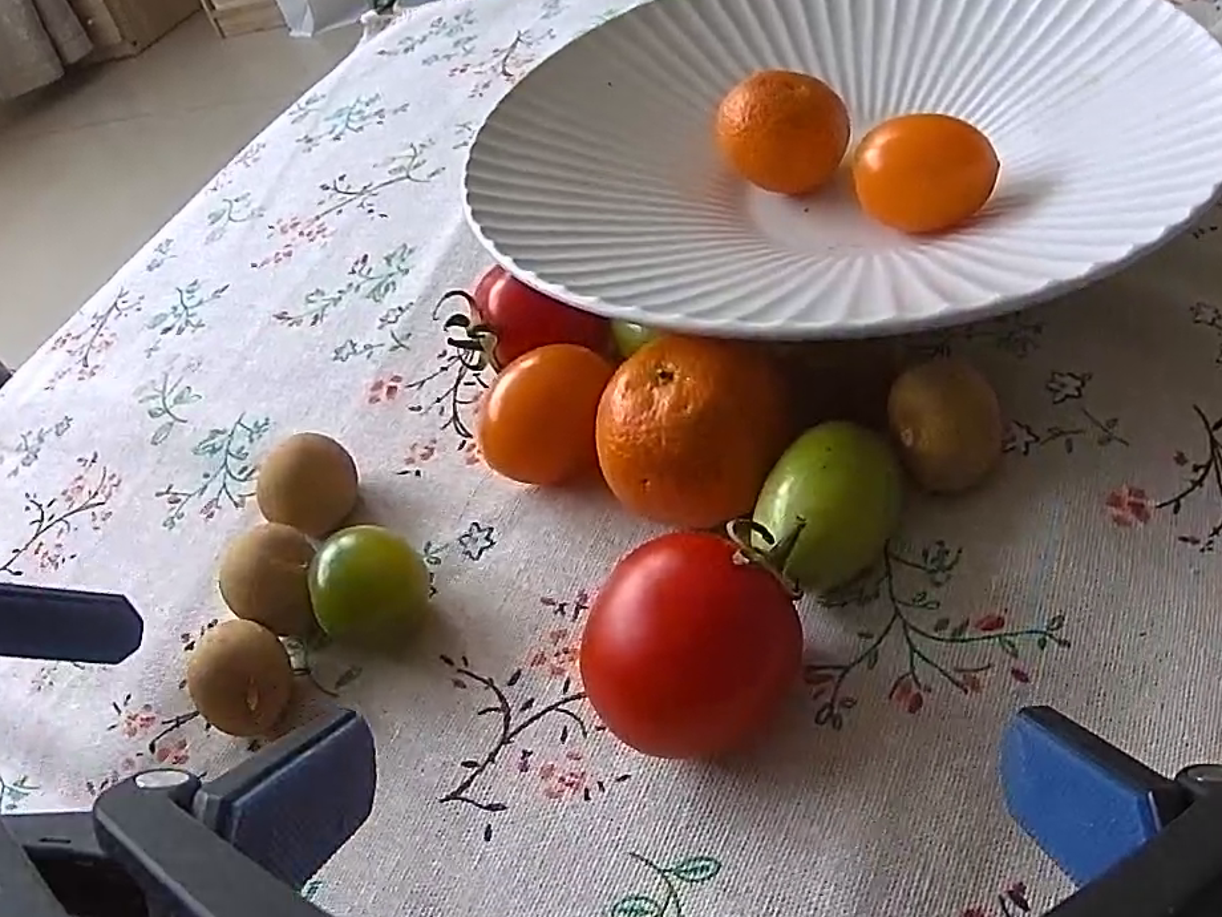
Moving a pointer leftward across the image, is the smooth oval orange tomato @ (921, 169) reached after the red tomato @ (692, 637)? no
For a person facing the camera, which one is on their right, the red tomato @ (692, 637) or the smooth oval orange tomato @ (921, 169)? the red tomato
